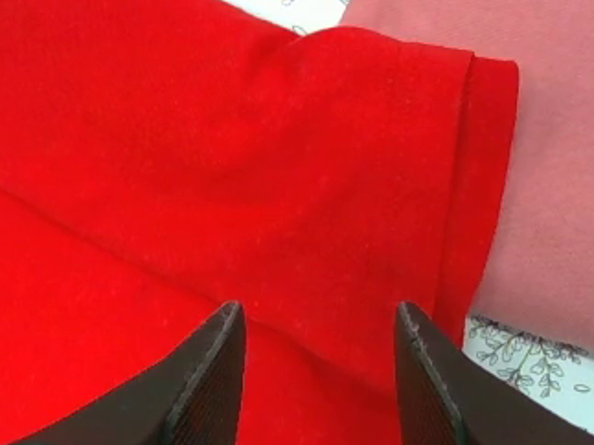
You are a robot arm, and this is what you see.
What's the length of the vector from point (94,390) to point (475,175) in centimeters? 14.7 centimetres
What's the length of the vector from point (337,315) to point (460,265) in centimeters? 3.9 centimetres
What's the length of the vector from point (350,387) to point (227,431) in centimeters? 11.1 centimetres
i need the depth for point (35,188)
Answer in centimeters. 26.7 centimetres
Is it more than 30 centimetres from the camera to point (475,175)? True or false? False
What is the depth value of point (460,265) in centimeters? 19.9 centimetres
the depth at point (350,387) in centimeters? 22.8 centimetres
